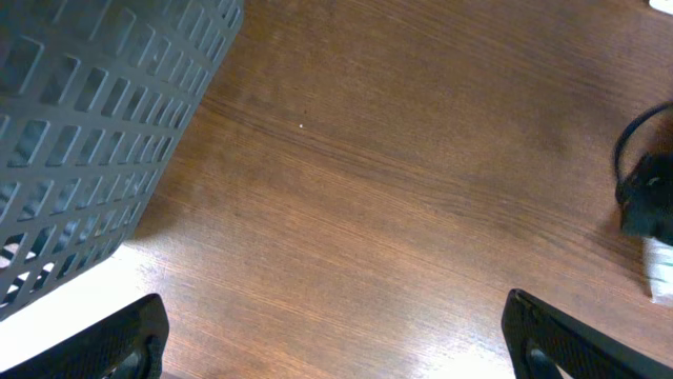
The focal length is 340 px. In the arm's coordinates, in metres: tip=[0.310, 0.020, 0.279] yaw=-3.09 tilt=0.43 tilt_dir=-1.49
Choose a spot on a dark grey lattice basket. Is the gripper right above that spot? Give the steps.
Dark grey lattice basket: at (110, 61)
Where the gripper would land: (340, 213)
Offset right in the picture ≈ -0.135 m
Offset up in the picture ≈ 0.106 m
Picture right, in the arm's axes = (cos(yaw), sin(yaw)) = (cos(-3.09), sin(-3.09)) = (-0.999, -0.052)
Picture up, in the arm's axes = (-sin(yaw), cos(yaw)) = (0.052, -0.999)
Move = offset right × picture right + offset up × picture up = -0.135 × (-0.999, -0.052) + 0.106 × (0.052, -0.999) = (0.140, -0.099) m
Target = tip + move = (0.310, 0.020) + (0.140, -0.099) = (0.450, -0.079) m
Distance to move = √(0.140² + (-0.099)²) = 0.171 m
Lined up (within 0.02 m)? 0.171 ≥ 0.02, so no
